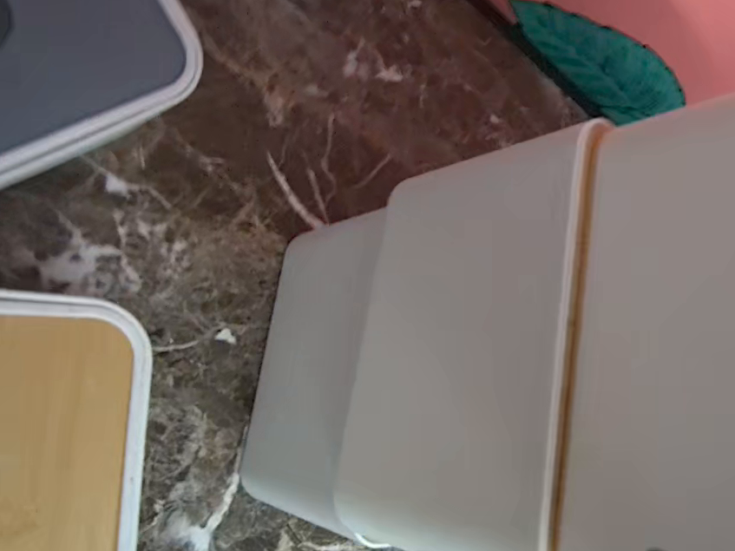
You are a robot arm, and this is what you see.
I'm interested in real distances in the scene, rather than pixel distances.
(1) Length of the straight line joining point (699, 121) and point (513, 27)? Reply in plain English.
Solution: Approximately 37.5 centimetres.
(2) Taking depth into account, what's the distance between point (221, 41) and point (704, 120)? Reply in plain English.
Solution: It's about 24.3 centimetres.
(3) Depth check: which is nearer the camera, point (699, 121) or point (221, 41)? Reply in plain English.
Solution: point (699, 121)
(4) Could you estimate how far point (704, 120) is from the camera? Reply in plain English.
Solution: The depth is 13.1 centimetres.
(5) From the camera, how far is point (513, 27)? Reply in plain English.
Solution: Point (513, 27) sits about 47.0 centimetres away.
(6) Please estimate how far point (638, 468) lies from point (49, 210). Reply in plain English.
Solution: Around 23.5 centimetres, point to point.
